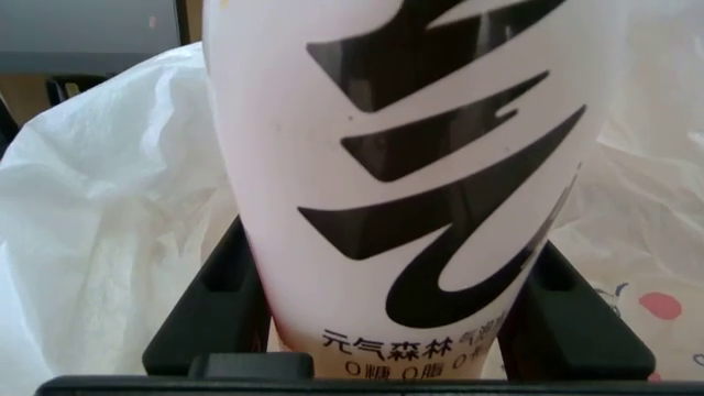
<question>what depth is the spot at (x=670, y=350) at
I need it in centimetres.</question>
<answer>17 cm</answer>
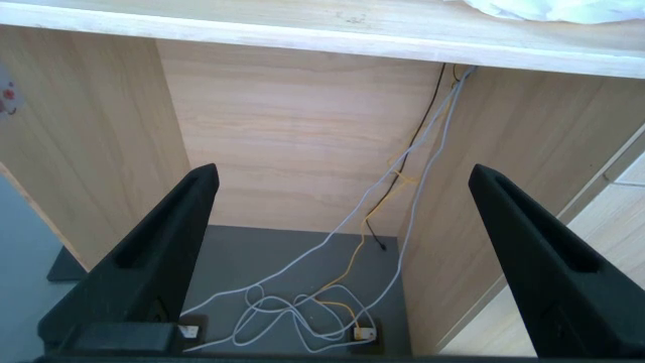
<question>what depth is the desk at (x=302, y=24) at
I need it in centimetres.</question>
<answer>29 cm</answer>
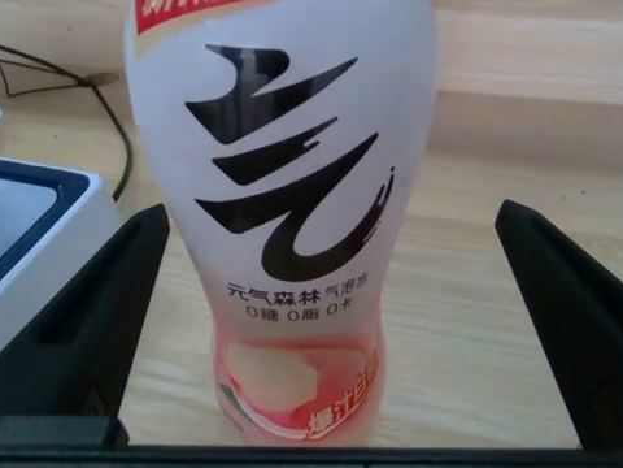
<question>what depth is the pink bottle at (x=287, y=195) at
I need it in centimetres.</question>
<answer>8 cm</answer>
